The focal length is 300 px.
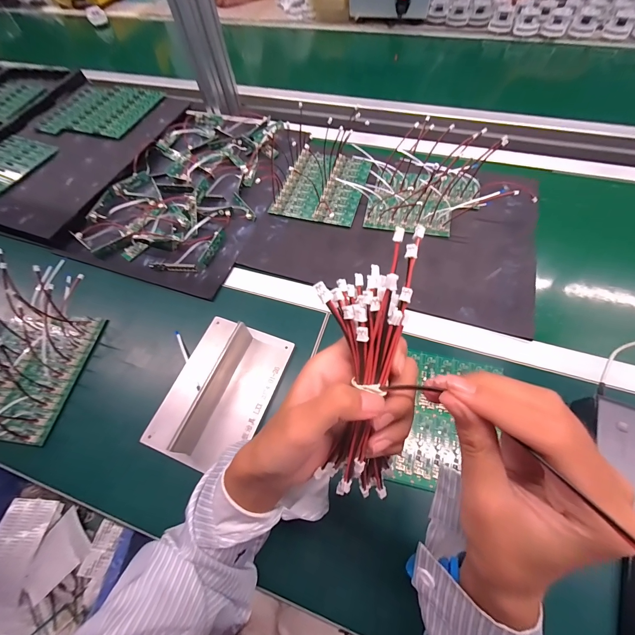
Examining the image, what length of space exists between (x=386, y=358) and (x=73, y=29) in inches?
69.78

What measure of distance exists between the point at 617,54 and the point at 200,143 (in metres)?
1.103

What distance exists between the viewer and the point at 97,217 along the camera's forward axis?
57.8 cm

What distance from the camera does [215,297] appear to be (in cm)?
50.4

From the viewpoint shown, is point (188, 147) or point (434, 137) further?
point (188, 147)

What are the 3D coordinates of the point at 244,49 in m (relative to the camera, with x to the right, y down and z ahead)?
(-0.290, -1.071, 1.192)

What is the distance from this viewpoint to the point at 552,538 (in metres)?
0.124

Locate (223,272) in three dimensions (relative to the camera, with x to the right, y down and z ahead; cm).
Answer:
(-16.4, -7.9, 52.2)

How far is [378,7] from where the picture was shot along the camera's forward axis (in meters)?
0.862

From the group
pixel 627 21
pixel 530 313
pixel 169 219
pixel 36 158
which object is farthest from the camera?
pixel 627 21

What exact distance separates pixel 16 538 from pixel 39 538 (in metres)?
0.038

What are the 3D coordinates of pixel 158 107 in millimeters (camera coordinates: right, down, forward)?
(-367, -484, 689)

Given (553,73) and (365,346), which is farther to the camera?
(553,73)

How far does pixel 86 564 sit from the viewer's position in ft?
1.834

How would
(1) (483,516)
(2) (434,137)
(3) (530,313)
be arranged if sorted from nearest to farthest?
1. (1) (483,516)
2. (3) (530,313)
3. (2) (434,137)

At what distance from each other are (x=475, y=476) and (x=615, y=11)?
123.1 centimetres

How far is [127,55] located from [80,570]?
1697 mm

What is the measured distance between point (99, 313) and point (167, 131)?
44.0 cm

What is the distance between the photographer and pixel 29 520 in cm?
62.2

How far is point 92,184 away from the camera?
583 mm

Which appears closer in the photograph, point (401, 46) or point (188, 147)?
point (188, 147)

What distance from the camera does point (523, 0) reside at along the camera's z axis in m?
0.821

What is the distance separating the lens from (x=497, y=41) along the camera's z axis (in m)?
0.847
